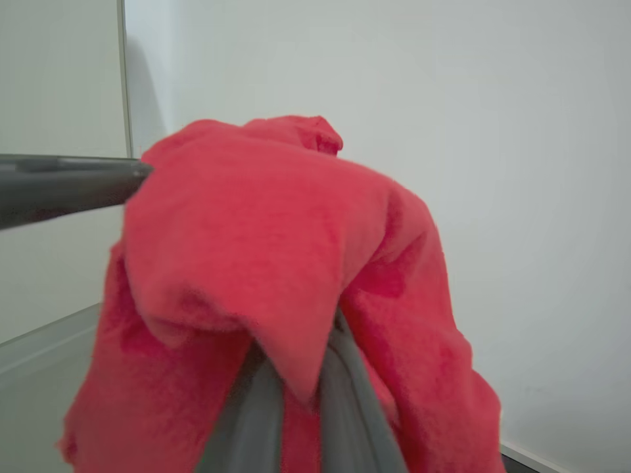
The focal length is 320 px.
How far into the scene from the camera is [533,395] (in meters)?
0.550

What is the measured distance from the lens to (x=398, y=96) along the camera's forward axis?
0.579m

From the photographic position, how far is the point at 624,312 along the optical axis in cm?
45.4

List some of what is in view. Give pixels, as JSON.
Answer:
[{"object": "red fabric", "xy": [257, 230]}]

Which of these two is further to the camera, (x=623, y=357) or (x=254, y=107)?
(x=254, y=107)

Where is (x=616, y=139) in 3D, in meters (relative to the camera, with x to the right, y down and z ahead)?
(0.406, -0.132, 0.426)

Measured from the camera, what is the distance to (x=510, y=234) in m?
0.523

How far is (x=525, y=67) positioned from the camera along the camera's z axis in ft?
1.540

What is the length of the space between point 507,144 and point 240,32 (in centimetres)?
60.7

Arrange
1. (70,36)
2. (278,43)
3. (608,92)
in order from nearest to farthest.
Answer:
(608,92)
(70,36)
(278,43)

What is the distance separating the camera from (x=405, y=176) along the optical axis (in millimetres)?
601

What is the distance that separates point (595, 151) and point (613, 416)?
0.431 metres

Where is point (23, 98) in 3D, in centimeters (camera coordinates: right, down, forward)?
(-45.5, -21.7, 48.1)

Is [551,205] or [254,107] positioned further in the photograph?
[254,107]

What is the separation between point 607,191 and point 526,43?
23.8cm

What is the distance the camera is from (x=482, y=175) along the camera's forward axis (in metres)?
0.530

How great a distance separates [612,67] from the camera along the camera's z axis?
415mm

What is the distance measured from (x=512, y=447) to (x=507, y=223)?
1.444ft
